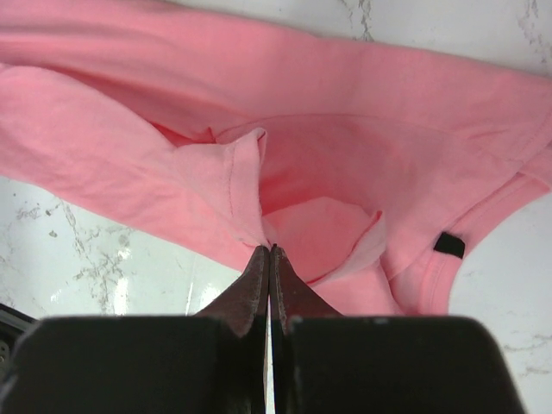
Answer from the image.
**Question:** depth check: pixel (413, 117) vs pixel (199, 105), which is farther
**Answer:** pixel (199, 105)

**Question:** depth check: pixel (232, 306) vs pixel (134, 252), which is farther
**Answer:** pixel (134, 252)

**Question:** depth check: pixel (291, 187) vs pixel (423, 54), which is farther
**Answer:** pixel (291, 187)

**Question:** If you measured straight from pixel (408, 235) to pixel (232, 306) with a ruler, what would you get?
**Answer:** 211 mm

**Question:** Find the distance between pixel (408, 235) and the camera.
**Answer:** 261 mm

**Question:** how far apart pixel (291, 187) and pixel (413, 117)
**Answer:** 104 mm

**Question:** Measure pixel (134, 252) to pixel (423, 54), straight line.
**Answer:** 311 mm

